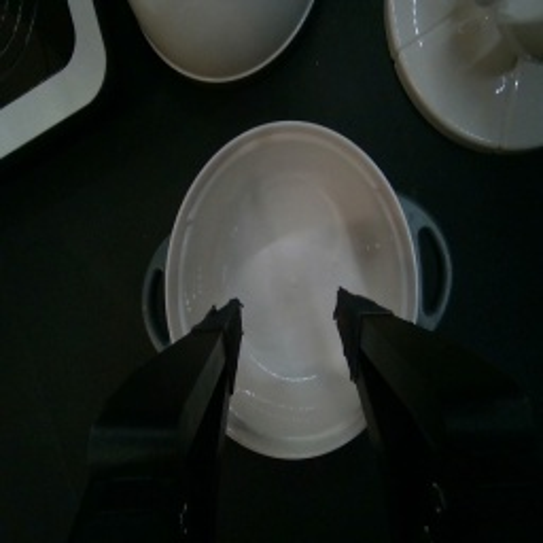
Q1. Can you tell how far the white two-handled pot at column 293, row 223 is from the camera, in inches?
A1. Estimated at 7.7in.

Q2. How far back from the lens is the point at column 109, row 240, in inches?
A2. It's 8.4in away.

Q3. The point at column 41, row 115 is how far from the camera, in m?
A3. The camera is 0.194m from the point at column 41, row 115.

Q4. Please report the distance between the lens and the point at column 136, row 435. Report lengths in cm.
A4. Approximately 5.7cm.

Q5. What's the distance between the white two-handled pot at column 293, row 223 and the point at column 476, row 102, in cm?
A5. approx 11.9cm

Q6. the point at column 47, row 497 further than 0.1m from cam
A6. Yep.

